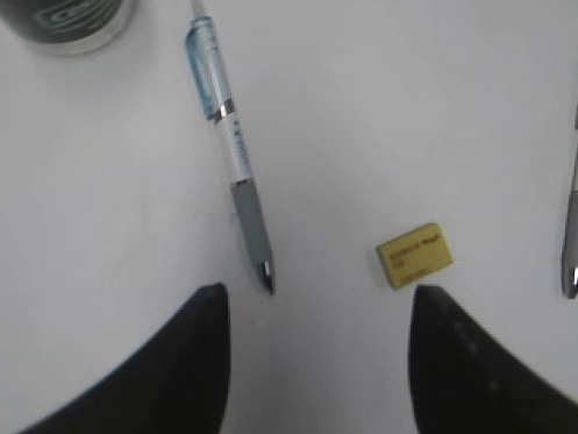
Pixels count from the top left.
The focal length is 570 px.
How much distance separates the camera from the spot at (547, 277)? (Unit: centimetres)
Approx. 29.5 cm
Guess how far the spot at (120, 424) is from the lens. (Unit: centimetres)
Approx. 7.4 cm
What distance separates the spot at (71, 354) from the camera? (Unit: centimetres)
Approx. 26.8 cm
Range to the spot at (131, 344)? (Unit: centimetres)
Approx. 27.1 cm
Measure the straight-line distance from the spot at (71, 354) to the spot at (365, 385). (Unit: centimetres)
Approx. 13.7 cm
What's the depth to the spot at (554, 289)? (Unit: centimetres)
Approx. 29.5 cm
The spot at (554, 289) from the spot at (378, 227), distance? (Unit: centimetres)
Approx. 9.7 cm
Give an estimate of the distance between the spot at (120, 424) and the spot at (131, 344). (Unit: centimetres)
Approx. 20.6 cm
